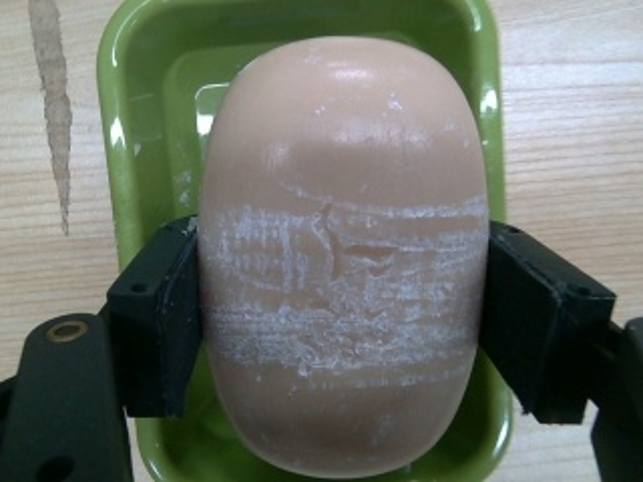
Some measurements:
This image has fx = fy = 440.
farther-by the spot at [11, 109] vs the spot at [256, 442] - 5.1cm
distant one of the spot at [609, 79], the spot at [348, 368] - the spot at [609, 79]
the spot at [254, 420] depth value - 7.7cm
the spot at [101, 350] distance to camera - 6.1cm
